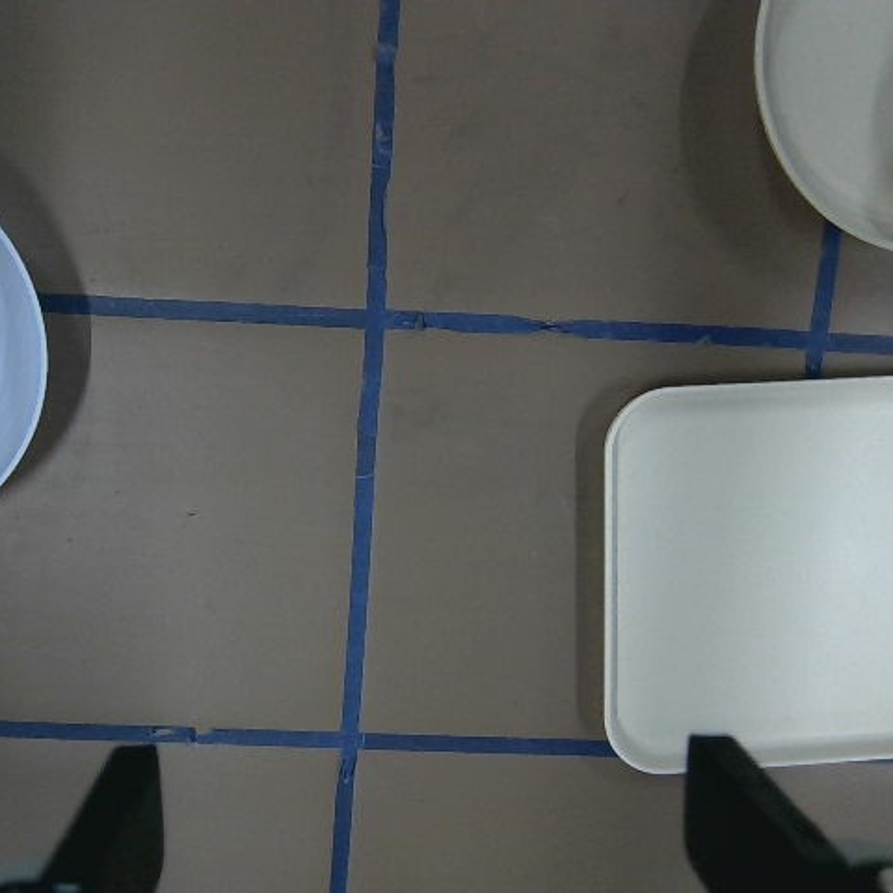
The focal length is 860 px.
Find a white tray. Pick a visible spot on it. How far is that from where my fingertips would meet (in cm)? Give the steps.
Where the fingertips would meet: at (419, 764), depth: about 16.0 cm
White tray: at (778, 510), depth: about 47.7 cm
Ahead = object depth - fingertip depth = 47.7 - 16.0 = 31.7 cm
Right of the fingertips: about 22.1 cm
Down from the fingertips: about -2.1 cm
Total distance = sqrt(ahead^2 + right^2 + down^2) = sqrt(31.7^2 + 22.1^2 + (-2.1)^2) = 38.7 cm
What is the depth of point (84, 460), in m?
0.462
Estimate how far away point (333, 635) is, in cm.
48.3
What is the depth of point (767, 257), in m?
0.455
